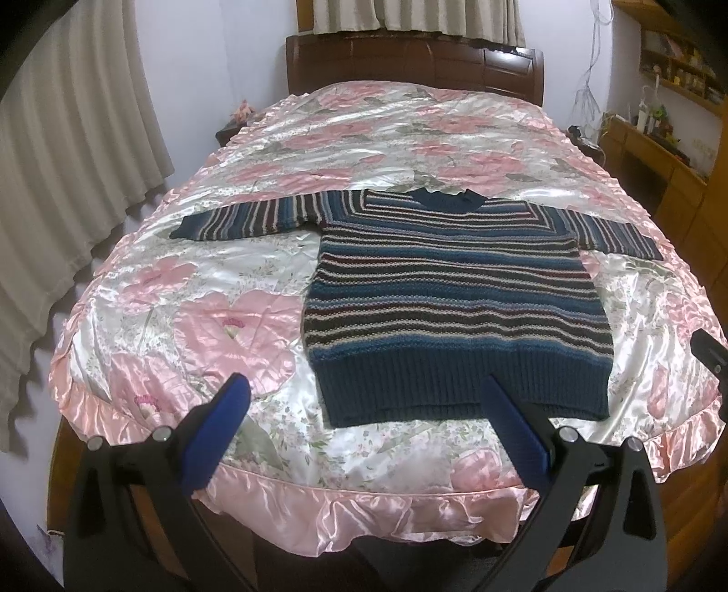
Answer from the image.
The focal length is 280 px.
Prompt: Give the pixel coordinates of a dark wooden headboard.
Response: (414, 64)

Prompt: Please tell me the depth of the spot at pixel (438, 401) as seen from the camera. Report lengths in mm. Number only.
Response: 302

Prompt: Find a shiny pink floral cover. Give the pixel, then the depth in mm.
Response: (219, 328), 364 millimeters

